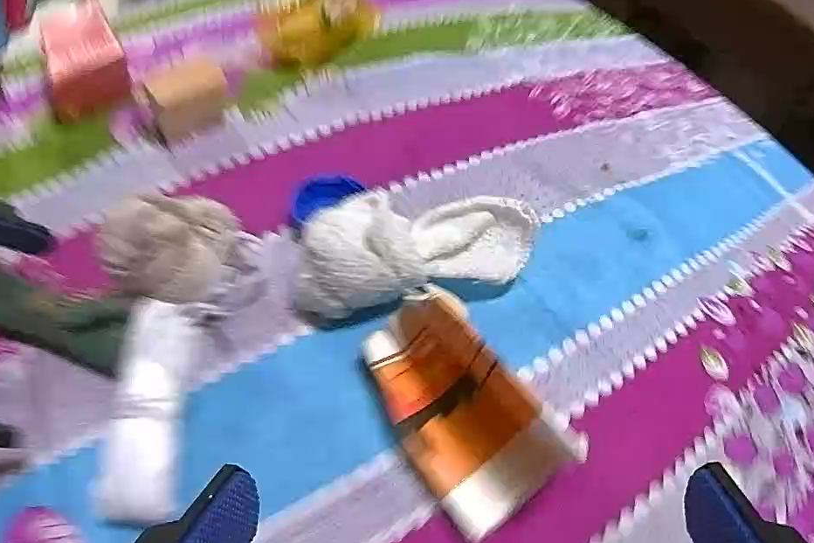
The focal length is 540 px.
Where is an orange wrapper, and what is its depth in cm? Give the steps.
Pixel: (465, 411)
Edges: (381, 329), (530, 498)
Size in pixels = √((530 − 381)² + (498 − 329)²) = 225 px
Real size ≈ 9.1 cm
Depth = focal length × real size / size in pixels = 540 × 9.1 / 225 = 21.8 cm
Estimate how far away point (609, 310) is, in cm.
27.2
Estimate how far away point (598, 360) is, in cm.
25.2
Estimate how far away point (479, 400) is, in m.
0.206
